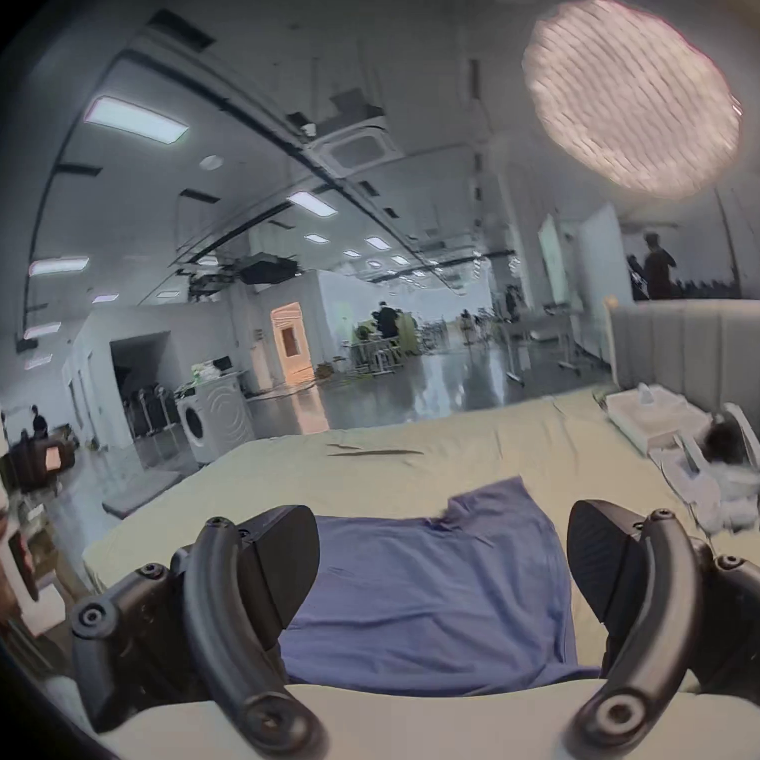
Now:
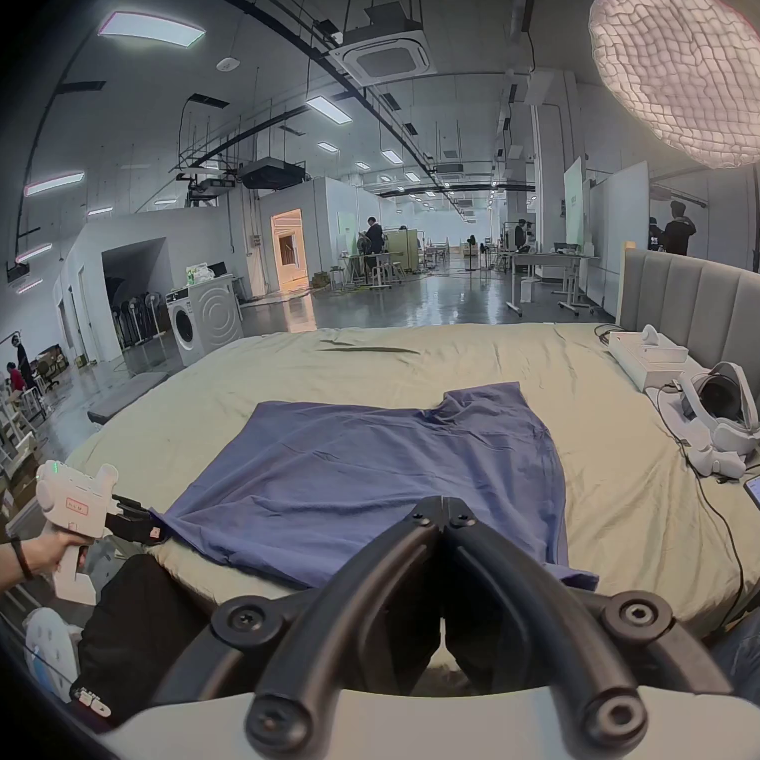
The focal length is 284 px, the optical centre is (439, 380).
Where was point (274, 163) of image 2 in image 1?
[268, 258]
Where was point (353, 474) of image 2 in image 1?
[367, 589]
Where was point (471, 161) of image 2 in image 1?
[452, 235]
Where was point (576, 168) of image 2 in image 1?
[549, 226]
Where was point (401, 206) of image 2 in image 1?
[393, 289]
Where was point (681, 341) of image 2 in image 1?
[678, 388]
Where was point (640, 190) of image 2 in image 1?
[612, 235]
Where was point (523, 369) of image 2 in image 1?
[524, 455]
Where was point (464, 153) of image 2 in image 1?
[443, 229]
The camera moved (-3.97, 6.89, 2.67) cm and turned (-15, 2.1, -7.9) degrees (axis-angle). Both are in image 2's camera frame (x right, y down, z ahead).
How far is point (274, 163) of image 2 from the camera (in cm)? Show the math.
Match in image 1: (268, 258)
Lens distortion: too large to triangulate
Estimated depth ≈ 441.9 cm
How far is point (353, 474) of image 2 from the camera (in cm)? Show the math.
Match in image 1: (367, 589)
Lens distortion: too large to triangulate
Estimated depth ≈ 42.8 cm
